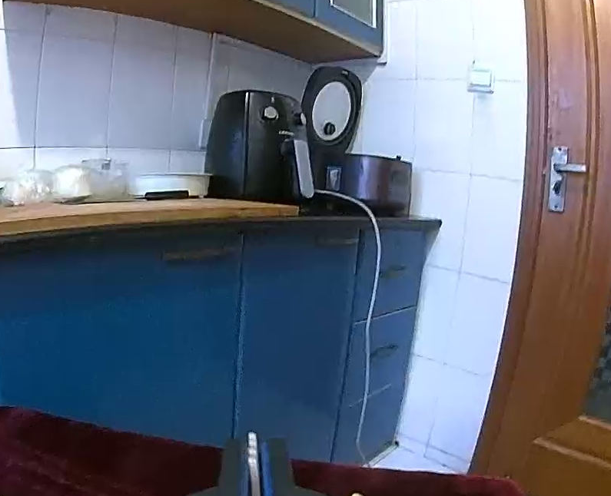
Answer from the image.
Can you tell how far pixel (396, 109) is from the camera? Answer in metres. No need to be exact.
1.48

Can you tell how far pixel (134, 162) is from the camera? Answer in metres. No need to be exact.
1.18

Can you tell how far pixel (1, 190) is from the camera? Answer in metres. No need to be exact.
0.80

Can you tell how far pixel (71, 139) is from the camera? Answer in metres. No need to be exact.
1.03

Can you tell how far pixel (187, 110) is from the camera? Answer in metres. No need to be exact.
1.29

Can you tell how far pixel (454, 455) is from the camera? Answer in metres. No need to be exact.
1.39

